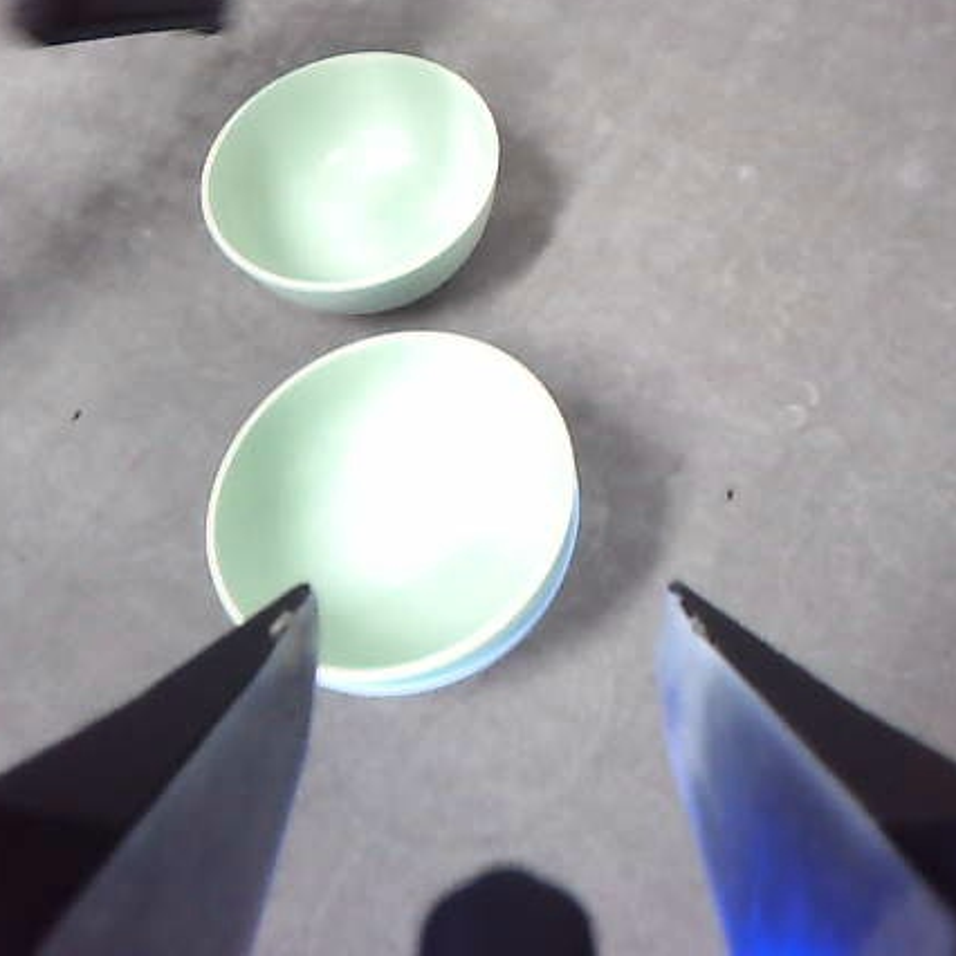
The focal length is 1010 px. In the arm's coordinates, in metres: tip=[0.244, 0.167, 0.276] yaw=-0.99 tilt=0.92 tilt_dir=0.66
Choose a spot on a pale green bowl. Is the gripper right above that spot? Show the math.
Pale green bowl: pixel (346, 187)
Where the gripper would land: (559, 872)
Offset right in the image ≈ -0.097 m
Offset up in the image ≈ 0.308 m
Image right, in the arm's axes = (cos(yaw), sin(yaw)) = (cos(-0.99), sin(-0.99)) = (0.549, -0.836)
Image up, in the arm's axes = (-sin(yaw), cos(yaw)) = (0.836, 0.549)
Move = offset right · image right + offset up · image up = -0.097 · (0.549, -0.836) + 0.308 · (0.836, 0.549) = (0.204, 0.250) m
Goal = tip + move = (0.244, 0.167) + (0.204, 0.250) = (0.448, 0.417) m
Length of the move = √(0.204² + 0.250²) = 0.323 m
Lined up (within 0.02 m)? 0.323 ≥ 0.02, so no
